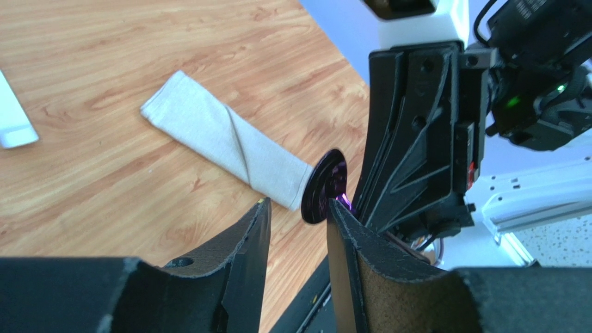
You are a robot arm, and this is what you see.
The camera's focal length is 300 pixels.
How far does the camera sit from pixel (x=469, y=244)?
around 679 mm

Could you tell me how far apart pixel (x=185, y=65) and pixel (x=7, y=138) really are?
around 248 mm

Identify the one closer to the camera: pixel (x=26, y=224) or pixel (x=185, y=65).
pixel (x=26, y=224)

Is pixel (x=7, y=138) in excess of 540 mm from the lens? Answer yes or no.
no

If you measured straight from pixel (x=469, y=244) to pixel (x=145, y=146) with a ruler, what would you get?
around 685 mm

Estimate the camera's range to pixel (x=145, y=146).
around 387 mm

